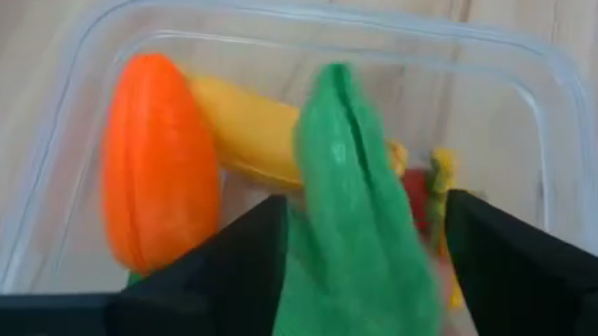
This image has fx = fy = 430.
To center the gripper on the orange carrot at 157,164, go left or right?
Easy: left.
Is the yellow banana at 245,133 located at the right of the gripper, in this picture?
No.
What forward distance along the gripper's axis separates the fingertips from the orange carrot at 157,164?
21 mm more.
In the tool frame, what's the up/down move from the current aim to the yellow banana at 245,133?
Move 3 mm up.
